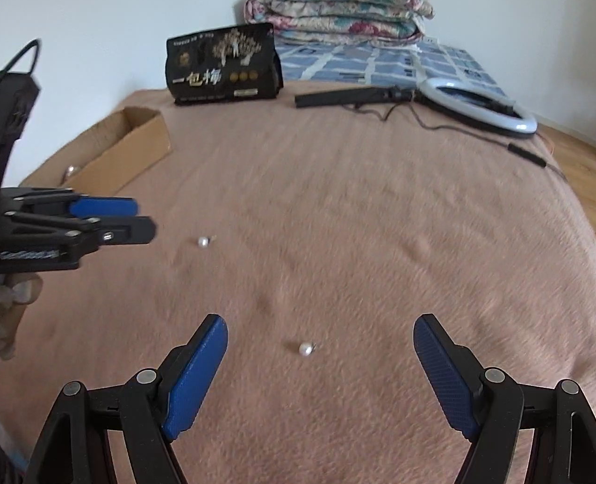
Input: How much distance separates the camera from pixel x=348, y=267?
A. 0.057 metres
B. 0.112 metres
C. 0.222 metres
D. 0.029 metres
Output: C
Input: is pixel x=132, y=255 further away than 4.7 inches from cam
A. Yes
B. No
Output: A
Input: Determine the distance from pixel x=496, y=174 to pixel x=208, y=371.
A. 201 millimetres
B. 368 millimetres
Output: B
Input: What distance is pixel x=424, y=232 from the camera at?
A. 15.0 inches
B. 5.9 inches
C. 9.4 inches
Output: C
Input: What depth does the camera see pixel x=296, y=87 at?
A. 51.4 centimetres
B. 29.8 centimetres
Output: A
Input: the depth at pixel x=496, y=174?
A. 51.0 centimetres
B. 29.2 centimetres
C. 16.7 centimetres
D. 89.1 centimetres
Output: B
